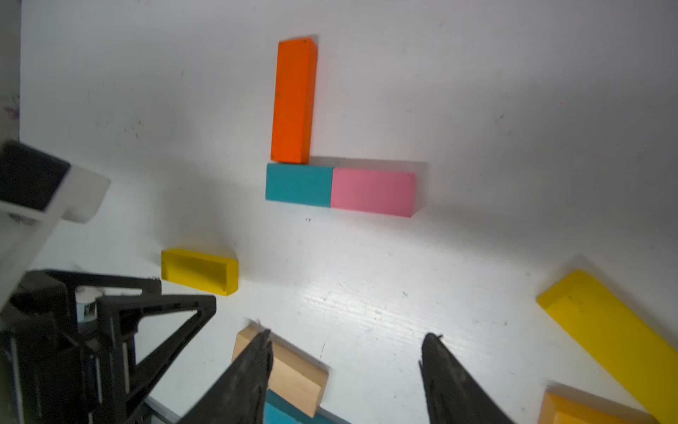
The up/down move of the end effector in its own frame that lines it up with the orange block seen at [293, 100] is 7.8 centimeters up.
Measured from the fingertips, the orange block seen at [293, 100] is 15.7 centimeters away.
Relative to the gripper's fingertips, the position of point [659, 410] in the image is lower.
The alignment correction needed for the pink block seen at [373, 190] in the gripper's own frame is 2.3 centimeters to the right and 2.8 centimeters up.
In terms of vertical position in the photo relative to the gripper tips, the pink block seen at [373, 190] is further up.
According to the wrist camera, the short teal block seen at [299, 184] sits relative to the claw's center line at 2.5 centimeters up.
